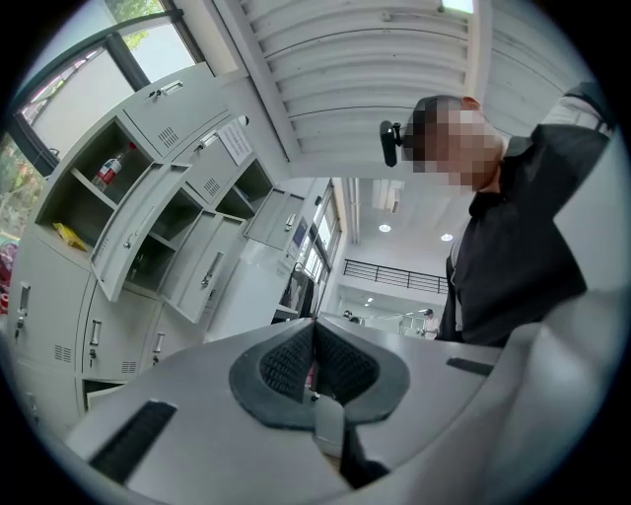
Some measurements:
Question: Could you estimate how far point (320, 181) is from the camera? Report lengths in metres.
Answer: 2.859

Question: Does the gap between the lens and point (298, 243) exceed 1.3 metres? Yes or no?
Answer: yes

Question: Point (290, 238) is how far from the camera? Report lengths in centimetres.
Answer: 91.1

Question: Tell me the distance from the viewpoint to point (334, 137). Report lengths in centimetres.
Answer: 152.7

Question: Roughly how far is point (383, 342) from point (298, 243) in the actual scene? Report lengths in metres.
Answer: 2.403

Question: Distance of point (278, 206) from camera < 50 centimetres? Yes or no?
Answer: no

